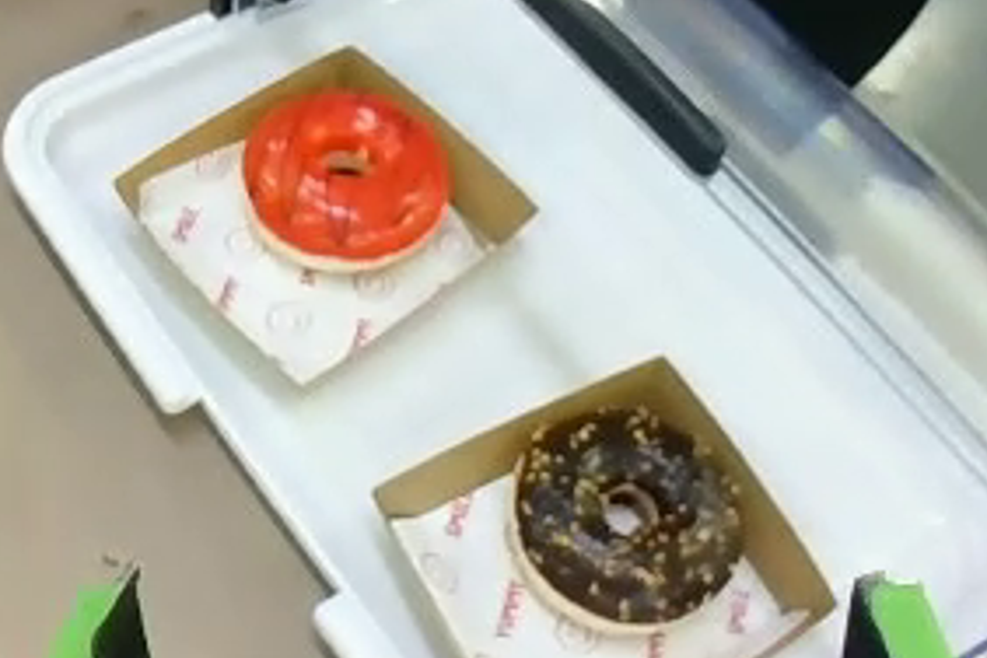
Side to side, the width of the chocolate donut at (628,512) is about 9 cm.
From the viewpoint of this photo, the red glazed donut at (348,180) is 55 cm away.
The width across the red glazed donut at (348,180) works out to 9 cm.
The actual distance between the red glazed donut at (348,180) and the chocolate donut at (628,512) is close to 19 cm.
